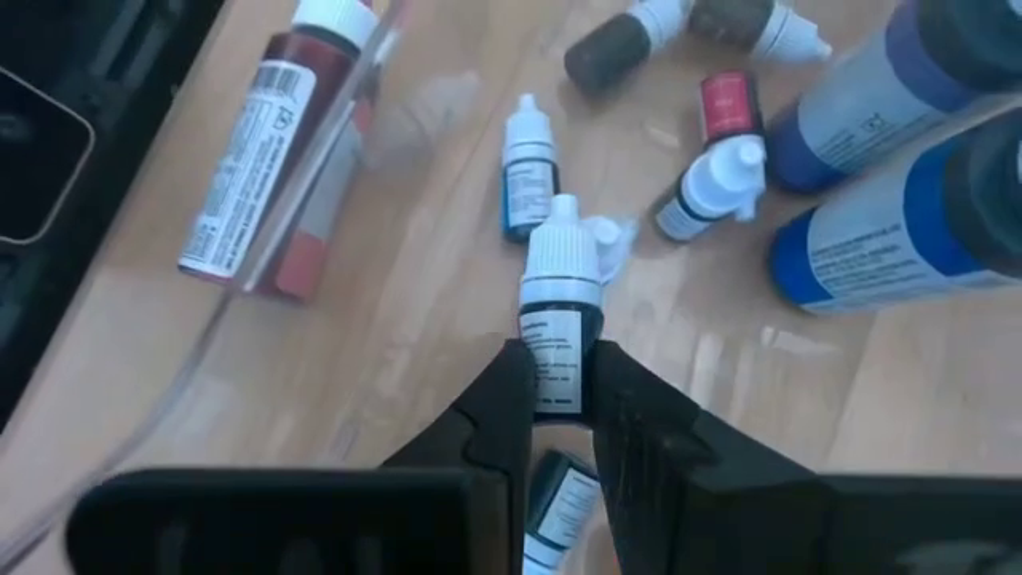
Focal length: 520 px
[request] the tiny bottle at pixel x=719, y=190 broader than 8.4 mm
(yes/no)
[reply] yes
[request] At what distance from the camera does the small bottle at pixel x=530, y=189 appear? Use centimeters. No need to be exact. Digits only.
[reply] 15
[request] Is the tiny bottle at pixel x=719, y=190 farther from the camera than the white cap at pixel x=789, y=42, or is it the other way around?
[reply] white cap
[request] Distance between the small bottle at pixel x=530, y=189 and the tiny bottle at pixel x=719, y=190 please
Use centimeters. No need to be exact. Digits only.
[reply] 5
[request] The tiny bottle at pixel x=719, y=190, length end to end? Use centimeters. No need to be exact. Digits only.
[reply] 3
